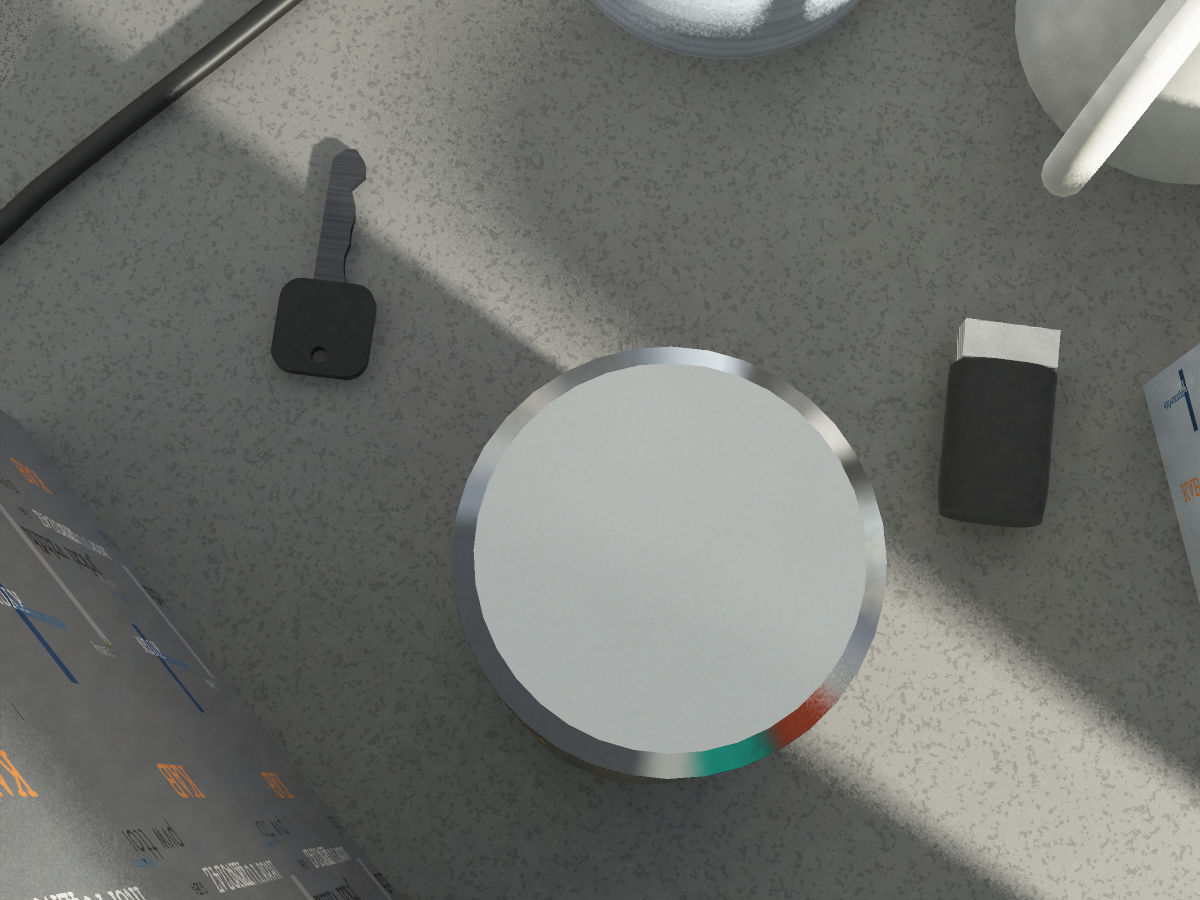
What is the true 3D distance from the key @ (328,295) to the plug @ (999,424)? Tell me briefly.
Straight-line distance, the key @ (328,295) to the plug @ (999,424): 15.9cm.
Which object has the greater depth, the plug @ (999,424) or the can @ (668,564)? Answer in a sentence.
Between the plug @ (999,424) and the can @ (668,564), the object deeper in the scene is the plug.
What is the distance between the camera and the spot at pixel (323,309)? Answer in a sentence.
In this image, the depth of the spot at pixel (323,309) is roughly 40.1cm.
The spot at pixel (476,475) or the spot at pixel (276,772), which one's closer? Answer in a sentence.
Of the spot at pixel (276,772) and the spot at pixel (476,475), the lower depth value goes to the spot at pixel (476,475).
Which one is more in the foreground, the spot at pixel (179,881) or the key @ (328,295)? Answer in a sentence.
Checking the spot at pixel (179,881) against the key @ (328,295), the one with less depth is the spot at pixel (179,881).
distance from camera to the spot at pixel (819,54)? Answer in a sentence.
The range from the camera to the spot at pixel (819,54) is 42.0cm.
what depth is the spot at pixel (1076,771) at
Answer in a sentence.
The z-distance from the camera to the spot at pixel (1076,771) is 38.5cm.
